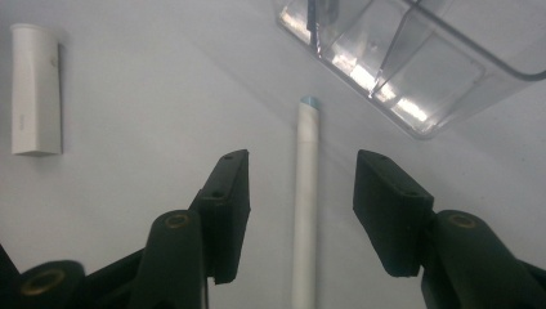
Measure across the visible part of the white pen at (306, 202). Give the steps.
True span ≈ 1.2 cm
Endpoints: (296, 202), (317, 203)
Apparent span = √((317 − 296)² + (203 − 202)²) = 21 px
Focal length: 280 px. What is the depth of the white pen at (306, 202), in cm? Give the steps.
Depth = focal length × true span / apparent span = 280 × 1.2 / 21 = 16.0 cm
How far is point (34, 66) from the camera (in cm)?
18.9
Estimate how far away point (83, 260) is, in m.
0.184
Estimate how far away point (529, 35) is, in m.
0.159
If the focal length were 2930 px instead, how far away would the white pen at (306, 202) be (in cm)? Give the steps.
Depth = focal length × true span / apparent span = 2930 × 1.2 / 21 = 167.4 cm
